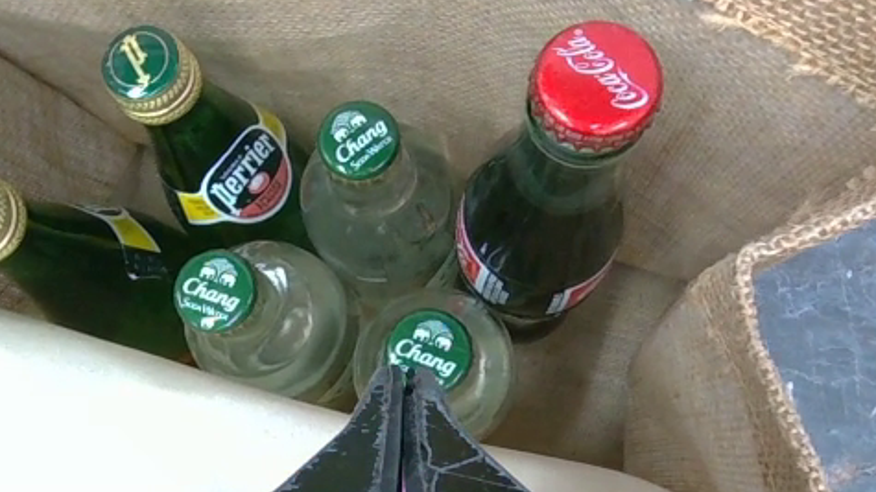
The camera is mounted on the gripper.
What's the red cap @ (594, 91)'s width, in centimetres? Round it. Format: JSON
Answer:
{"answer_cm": 3}
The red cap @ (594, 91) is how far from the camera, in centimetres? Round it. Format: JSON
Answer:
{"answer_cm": 15}
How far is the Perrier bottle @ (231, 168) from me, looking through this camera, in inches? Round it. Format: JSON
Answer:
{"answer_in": 10}
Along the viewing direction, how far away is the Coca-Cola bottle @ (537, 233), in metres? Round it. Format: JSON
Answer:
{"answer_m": 0.21}
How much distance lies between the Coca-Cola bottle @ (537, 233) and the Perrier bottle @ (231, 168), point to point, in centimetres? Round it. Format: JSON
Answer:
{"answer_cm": 12}
